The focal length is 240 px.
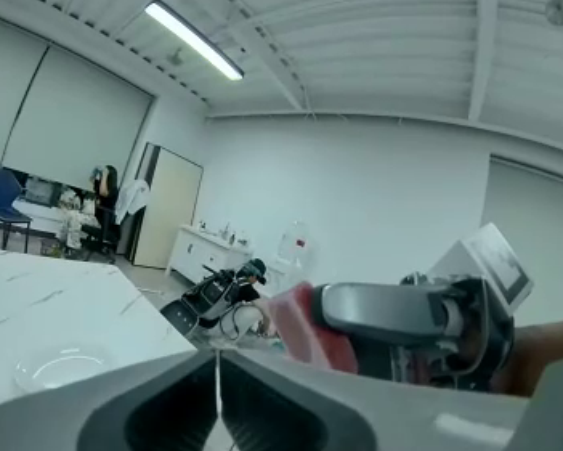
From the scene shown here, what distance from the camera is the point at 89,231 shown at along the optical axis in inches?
91.78

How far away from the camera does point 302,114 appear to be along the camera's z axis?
10.860 ft

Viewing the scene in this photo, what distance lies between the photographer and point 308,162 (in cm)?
315.1

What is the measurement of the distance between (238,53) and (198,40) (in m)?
0.793

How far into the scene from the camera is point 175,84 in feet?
11.236

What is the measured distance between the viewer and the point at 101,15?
6.096 feet

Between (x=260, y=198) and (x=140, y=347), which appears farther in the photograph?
(x=260, y=198)

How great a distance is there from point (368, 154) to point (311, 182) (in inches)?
29.07

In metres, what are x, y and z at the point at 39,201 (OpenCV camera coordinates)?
(-3.449, -0.378, 2.379)

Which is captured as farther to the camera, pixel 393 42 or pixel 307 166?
pixel 307 166

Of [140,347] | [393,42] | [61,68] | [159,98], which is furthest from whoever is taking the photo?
[159,98]

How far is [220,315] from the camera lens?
5.927ft

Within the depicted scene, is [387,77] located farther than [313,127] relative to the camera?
No

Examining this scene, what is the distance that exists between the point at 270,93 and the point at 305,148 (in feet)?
3.255

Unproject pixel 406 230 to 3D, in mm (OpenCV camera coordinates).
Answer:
(1315, 47, 2540)

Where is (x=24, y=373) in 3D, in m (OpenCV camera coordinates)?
(-0.376, 0.238, 0.201)

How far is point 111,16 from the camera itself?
6.280 feet

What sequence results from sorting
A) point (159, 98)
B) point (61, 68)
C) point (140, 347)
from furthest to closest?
point (159, 98) > point (61, 68) > point (140, 347)

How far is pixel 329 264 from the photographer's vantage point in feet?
9.184

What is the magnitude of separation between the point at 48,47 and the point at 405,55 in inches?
171.06

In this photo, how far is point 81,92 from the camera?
96.76 inches

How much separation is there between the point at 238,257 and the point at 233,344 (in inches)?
49.28

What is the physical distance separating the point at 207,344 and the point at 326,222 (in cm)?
186.5
